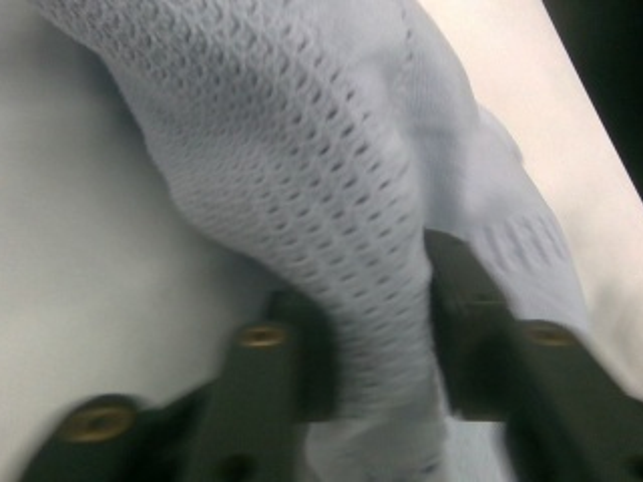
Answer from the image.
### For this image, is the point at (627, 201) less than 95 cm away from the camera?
Yes

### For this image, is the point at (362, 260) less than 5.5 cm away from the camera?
No

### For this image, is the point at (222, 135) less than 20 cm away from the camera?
Yes

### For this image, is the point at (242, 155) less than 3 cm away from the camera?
No

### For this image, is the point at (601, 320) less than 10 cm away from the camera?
No

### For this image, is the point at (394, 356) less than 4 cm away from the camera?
No

